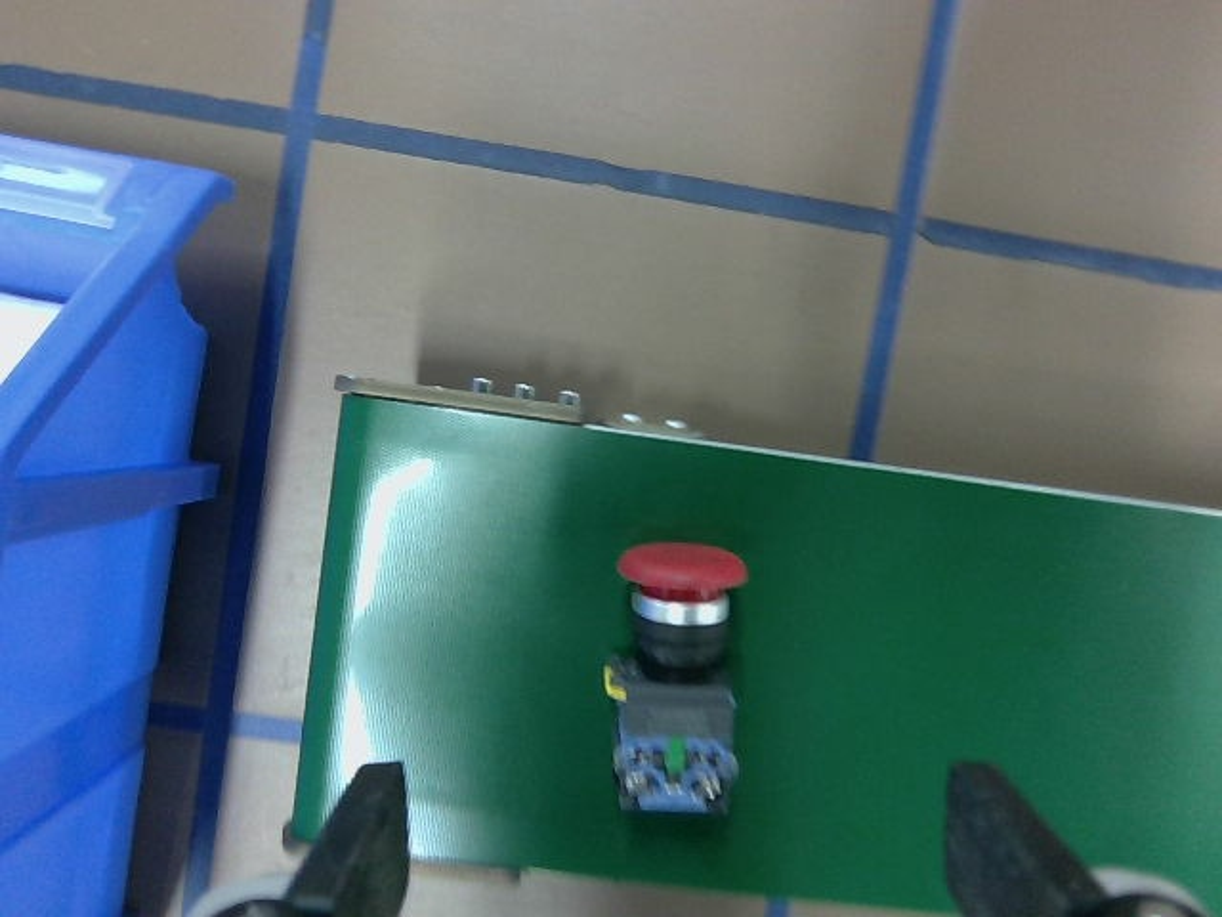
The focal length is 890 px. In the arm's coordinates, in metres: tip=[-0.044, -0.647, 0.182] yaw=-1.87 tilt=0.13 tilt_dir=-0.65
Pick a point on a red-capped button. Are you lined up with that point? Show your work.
Red-capped button: at (676, 572)
Spot straight below the gripper: (641, 642)
Error right in the picture ≈ 0.012 m
Error up in the picture ≈ 0.023 m
Picture right, in the arm's axes = (cos(yaw), sin(yaw)) = (cos(-1.87), sin(-1.87)) = (-0.295, -0.956)
Picture up, in the arm's axes = (-sin(yaw), cos(yaw)) = (0.956, -0.295)
Move = error right × picture right + error up × picture up = 0.012 × (-0.295, -0.956) + 0.023 × (0.956, -0.295) = (0.018, -0.018) m
Goal = tip + move = (-0.044, -0.647) + (0.018, -0.018) = (-0.026, -0.665) m
Distance to move = √(0.018² + (-0.018)²) = 0.025 m
Lined up (within 0.02 m)? 0.025 ≥ 0.02, so no
